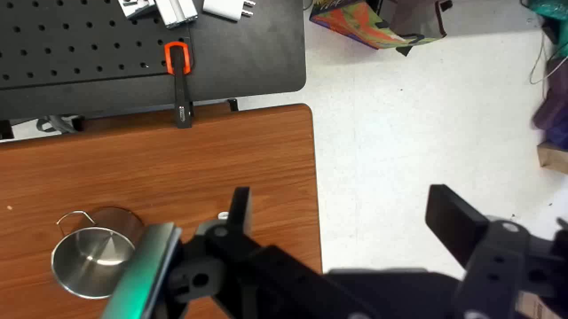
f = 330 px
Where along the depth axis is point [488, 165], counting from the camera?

The estimated depth of point [488, 165] from the camera is 150.5 centimeters.

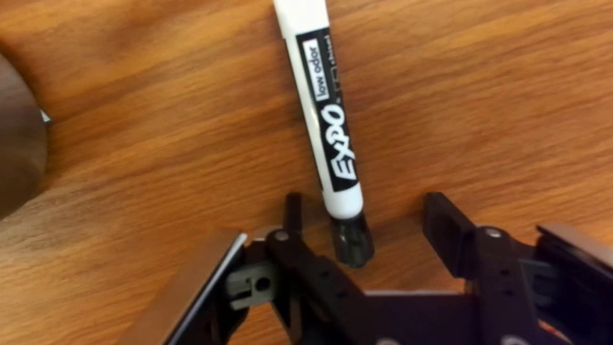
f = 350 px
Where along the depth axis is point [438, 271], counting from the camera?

The estimated depth of point [438, 271] from the camera is 18.1 centimeters.

